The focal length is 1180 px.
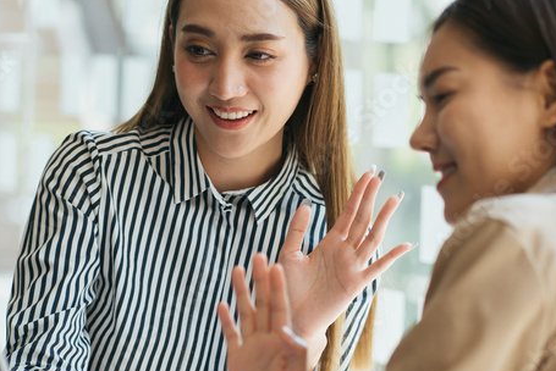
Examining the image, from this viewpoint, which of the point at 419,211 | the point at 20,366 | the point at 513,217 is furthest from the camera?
the point at 419,211

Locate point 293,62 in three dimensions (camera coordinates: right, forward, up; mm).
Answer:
(24, 1808, 188)

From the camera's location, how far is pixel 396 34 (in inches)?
107

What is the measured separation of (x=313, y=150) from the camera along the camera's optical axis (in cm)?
191

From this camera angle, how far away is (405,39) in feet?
8.88

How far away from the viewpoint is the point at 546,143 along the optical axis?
1187mm

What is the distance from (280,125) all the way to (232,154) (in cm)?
9

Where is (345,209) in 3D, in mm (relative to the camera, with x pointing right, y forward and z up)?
(94, 1666, -33)

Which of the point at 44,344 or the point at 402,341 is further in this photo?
the point at 44,344

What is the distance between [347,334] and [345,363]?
0.18 ft

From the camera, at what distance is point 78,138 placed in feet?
5.92

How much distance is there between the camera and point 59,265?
1.71 m

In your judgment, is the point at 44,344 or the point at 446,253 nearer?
the point at 446,253

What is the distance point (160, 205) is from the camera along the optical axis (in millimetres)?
1782

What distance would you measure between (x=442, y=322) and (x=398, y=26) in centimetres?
173

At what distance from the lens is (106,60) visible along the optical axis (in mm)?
3246

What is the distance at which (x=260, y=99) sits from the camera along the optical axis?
5.77 feet

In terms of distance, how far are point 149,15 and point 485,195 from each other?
6.95 ft

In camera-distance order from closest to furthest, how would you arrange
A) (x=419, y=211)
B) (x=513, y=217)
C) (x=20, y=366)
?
(x=513, y=217) → (x=20, y=366) → (x=419, y=211)

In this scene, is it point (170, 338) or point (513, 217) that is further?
point (170, 338)

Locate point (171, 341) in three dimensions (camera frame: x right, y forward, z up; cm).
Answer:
(-16, 174, -23)

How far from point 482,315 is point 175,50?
2.94ft

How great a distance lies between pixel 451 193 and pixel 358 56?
156cm
